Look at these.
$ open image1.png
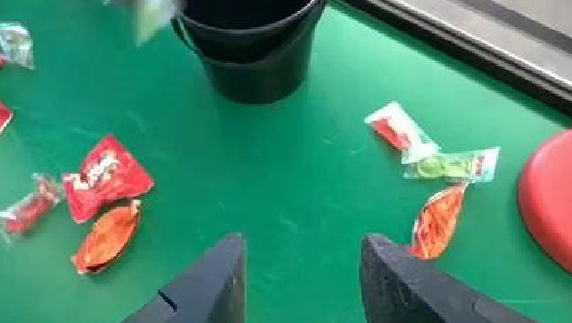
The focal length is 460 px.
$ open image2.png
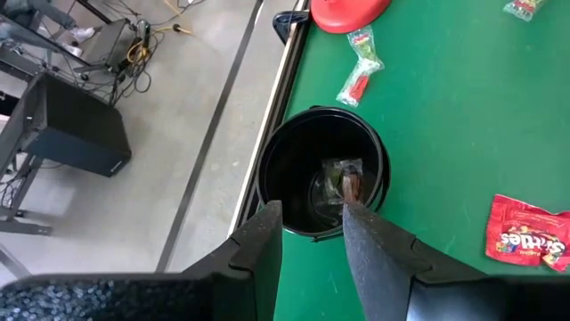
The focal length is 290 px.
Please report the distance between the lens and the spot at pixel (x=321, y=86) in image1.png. 19.6 in.
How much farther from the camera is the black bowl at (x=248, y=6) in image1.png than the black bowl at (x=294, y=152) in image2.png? 5.1 in.
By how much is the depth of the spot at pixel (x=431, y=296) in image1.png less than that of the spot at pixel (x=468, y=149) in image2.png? 10.9 in.
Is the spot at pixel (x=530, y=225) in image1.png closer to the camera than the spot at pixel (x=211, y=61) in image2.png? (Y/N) Y.
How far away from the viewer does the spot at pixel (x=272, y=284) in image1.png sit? 15.3 in.
